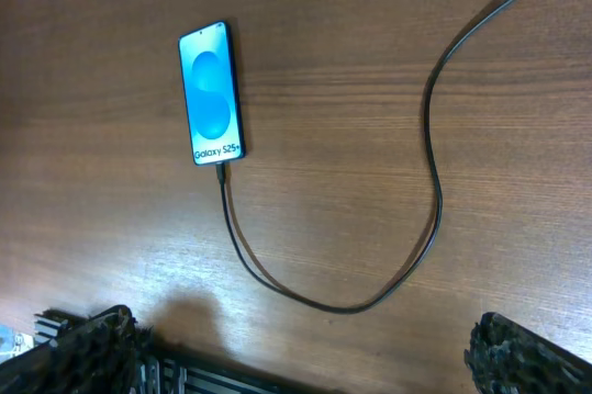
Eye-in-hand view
**Current distance from fingertips to the phone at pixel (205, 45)? Tell me briefly.**
Looks like 40.7 cm.

